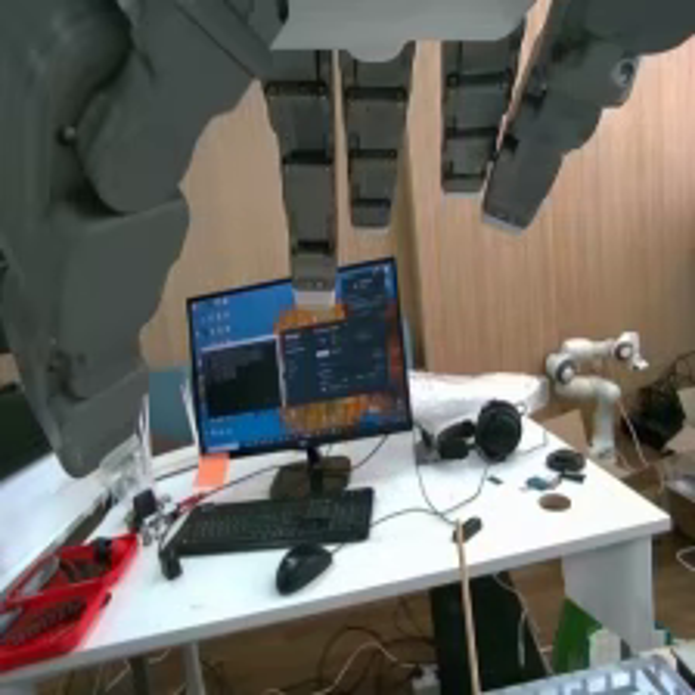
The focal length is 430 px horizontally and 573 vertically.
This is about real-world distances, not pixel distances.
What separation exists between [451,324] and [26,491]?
2130 millimetres

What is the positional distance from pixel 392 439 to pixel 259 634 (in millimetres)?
1064

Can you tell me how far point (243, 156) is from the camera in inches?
106.19

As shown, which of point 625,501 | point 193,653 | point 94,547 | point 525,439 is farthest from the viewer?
point 193,653

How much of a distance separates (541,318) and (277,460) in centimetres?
202.6

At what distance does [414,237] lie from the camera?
257.3cm

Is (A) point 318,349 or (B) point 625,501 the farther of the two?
(A) point 318,349

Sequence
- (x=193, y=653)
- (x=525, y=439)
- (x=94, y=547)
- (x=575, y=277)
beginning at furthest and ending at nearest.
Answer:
(x=575, y=277)
(x=193, y=653)
(x=525, y=439)
(x=94, y=547)

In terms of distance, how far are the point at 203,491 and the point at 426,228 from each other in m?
1.844

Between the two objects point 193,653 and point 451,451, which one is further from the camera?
point 193,653

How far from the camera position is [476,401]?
3.646 ft

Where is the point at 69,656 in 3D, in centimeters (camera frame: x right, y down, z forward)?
(-45.6, 37.9, 68.2)

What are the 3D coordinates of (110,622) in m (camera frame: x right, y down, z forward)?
(-0.420, 0.362, 0.732)

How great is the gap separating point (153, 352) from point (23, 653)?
2.189 metres

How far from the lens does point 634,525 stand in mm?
721

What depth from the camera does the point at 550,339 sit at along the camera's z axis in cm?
266.4

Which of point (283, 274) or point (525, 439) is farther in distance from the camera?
point (283, 274)

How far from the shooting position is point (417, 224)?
2.544m

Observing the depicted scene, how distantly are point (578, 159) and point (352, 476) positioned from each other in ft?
7.823

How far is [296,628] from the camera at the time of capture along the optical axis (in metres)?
1.817

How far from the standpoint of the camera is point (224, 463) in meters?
1.059

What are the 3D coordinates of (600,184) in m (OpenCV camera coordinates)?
(1.562, -0.765, 2.655)

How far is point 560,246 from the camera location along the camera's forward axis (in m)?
2.645
